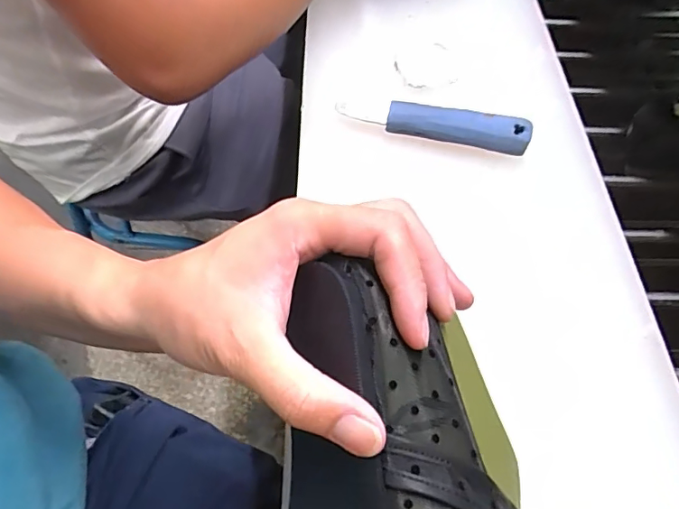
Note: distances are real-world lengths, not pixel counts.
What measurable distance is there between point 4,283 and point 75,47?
317 millimetres

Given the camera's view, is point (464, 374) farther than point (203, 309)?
Yes

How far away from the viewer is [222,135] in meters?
0.621

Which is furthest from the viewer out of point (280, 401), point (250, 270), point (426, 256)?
point (426, 256)

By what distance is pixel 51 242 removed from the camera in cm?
28.3

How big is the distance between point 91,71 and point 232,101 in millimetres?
158

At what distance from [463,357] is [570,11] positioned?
56.5cm

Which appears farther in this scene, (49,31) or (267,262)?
(49,31)

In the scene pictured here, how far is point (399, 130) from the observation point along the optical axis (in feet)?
1.389

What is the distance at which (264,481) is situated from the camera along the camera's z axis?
407mm

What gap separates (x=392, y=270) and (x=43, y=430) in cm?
26.3

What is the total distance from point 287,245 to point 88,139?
42.3 centimetres

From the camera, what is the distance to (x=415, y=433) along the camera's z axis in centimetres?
21.4

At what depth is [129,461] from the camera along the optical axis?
359 mm

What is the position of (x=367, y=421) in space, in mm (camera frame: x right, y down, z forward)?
(11, 65, 202)

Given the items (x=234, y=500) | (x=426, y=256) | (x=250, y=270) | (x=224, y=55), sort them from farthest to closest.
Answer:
(x=224, y=55) → (x=234, y=500) → (x=426, y=256) → (x=250, y=270)

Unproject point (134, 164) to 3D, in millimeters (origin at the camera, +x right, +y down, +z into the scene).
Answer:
(-237, -104, 598)

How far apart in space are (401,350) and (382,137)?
0.257 metres

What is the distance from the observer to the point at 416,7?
1.923ft

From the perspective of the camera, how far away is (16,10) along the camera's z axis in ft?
1.487

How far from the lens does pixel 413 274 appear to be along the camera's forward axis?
0.222m

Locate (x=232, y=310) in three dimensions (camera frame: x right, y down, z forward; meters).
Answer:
(-0.045, 0.024, 0.219)

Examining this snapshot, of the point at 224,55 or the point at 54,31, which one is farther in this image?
the point at 54,31
